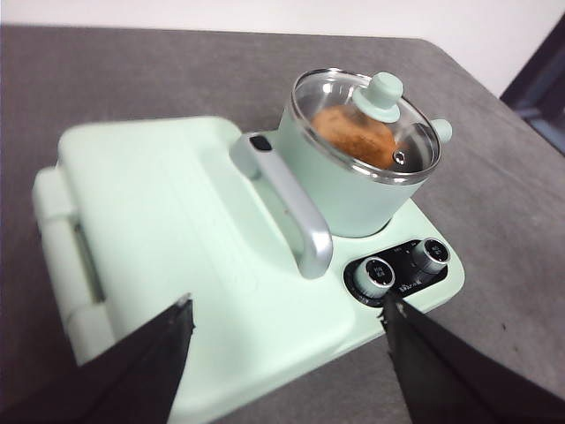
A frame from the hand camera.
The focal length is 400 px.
How far sideways must you move the gripper to be aligned with the small green knob at (385, 94)? Answer in a sentence. The TCP must translate sideways to align with the small green knob at (385, 94), by 0.084 m to the right.
Estimate the sideways and vertical offset of the lid at (366, 118) from the gripper's line of sight. Answer in a sentence. The sideways and vertical offset from the gripper's axis to the lid at (366, 118) is 0.071 m to the right and 0.022 m up.
What is the remaining forward travel for the fingers to reach the potato at (354, 135)? Answer in a sentence. The forward offset of the potato at (354, 135) from the gripper's fingertips along the gripper's pointing direction is 0.272 m.
gripper to the potato at (354, 135): go left or go right? Answer in a sentence. To grasp the potato at (354, 135), the jaws have to slide right.
Ignoring left-right and up-down, how far ahead of the fingers along the approach axis is the small green knob at (385, 94)? Answer in a sentence. The axial distance from the jaws to the small green knob at (385, 94) is 0.265 m.
How much do I need to move up or down, in my own frame, to center the gripper on the potato at (354, 135)? Answer in a sentence. Looking through the wrist camera, the vertical separation between the gripper's forward line and the potato at (354, 135) is 0.007 m up.
